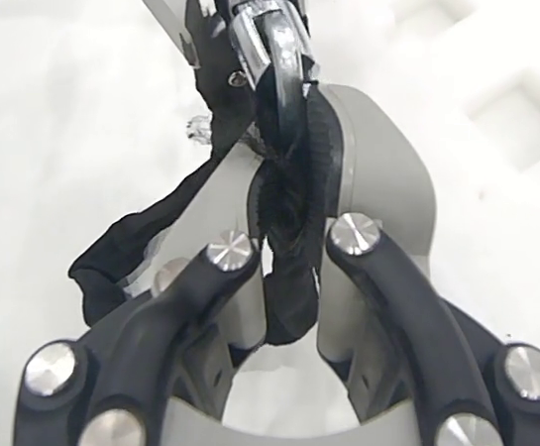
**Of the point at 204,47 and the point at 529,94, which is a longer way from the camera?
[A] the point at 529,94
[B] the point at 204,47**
[A] the point at 529,94

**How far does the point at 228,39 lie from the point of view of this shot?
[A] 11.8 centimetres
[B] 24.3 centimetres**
[A] 11.8 centimetres

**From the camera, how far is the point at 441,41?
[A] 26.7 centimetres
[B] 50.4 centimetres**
[A] 26.7 centimetres

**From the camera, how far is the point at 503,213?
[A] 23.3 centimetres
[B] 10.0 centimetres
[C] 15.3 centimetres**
[A] 23.3 centimetres

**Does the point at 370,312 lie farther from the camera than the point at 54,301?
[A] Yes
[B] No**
[B] No

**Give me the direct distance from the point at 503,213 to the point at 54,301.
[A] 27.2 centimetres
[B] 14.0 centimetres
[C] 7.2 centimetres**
[A] 27.2 centimetres

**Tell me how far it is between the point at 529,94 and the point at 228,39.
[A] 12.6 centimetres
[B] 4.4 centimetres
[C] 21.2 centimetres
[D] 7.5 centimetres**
[C] 21.2 centimetres

